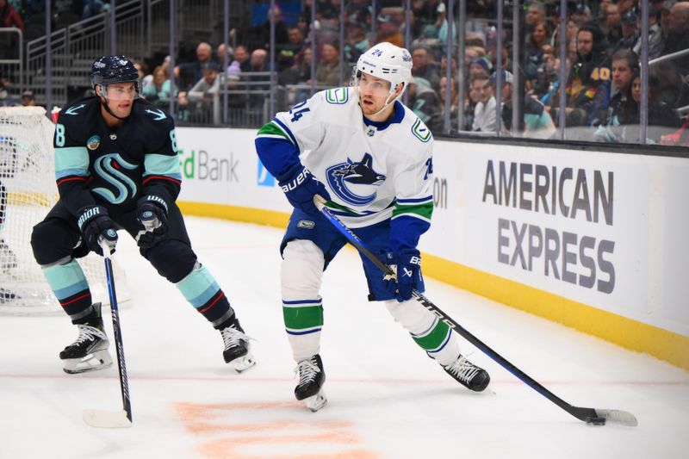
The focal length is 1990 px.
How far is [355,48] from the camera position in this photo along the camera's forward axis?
1458 cm

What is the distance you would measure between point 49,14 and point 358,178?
12.3 m

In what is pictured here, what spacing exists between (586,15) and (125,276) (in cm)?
255

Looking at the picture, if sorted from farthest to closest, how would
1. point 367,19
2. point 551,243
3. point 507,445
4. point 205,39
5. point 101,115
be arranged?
1. point 205,39
2. point 367,19
3. point 551,243
4. point 101,115
5. point 507,445

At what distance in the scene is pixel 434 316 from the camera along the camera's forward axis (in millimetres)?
6224

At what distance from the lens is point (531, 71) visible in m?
10.2

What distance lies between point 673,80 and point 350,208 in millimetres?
2358

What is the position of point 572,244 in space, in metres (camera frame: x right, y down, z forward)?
(0.94, 0.06, 8.23)

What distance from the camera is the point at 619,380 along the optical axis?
6791 mm

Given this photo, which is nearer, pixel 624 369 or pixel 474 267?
pixel 624 369

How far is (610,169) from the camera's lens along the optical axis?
7804 millimetres

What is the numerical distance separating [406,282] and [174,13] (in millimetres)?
11926

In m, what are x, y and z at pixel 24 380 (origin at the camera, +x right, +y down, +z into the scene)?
(-1.07, 0.50, 6.64)

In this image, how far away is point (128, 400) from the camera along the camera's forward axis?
5.55 m

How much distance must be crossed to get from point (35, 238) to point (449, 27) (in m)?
5.69

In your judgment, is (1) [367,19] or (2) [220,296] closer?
(2) [220,296]

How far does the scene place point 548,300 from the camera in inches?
341

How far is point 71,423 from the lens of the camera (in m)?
5.67

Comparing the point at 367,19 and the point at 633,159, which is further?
the point at 367,19

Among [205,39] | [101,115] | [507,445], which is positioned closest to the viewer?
[507,445]

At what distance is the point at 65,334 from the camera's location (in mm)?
8055

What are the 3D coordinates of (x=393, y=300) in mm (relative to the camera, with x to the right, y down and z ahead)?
(151, 218, 6159)

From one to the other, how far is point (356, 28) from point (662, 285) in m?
7.75
